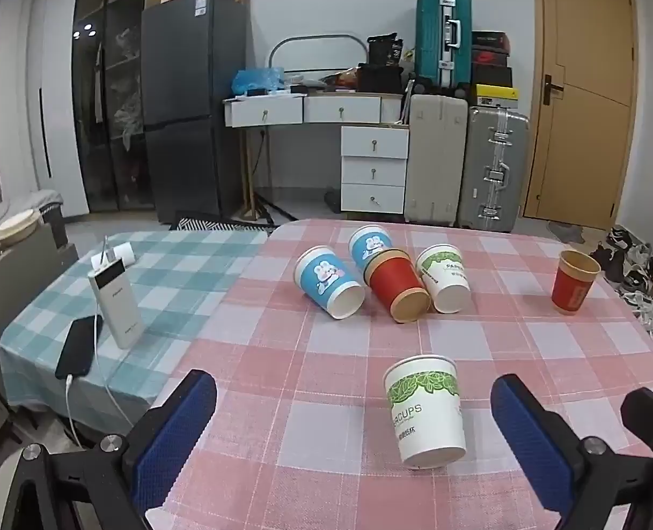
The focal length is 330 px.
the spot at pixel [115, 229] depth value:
2.06 m
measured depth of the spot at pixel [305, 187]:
2.31 m
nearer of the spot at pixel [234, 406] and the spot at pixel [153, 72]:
the spot at pixel [234, 406]
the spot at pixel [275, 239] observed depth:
0.66 m
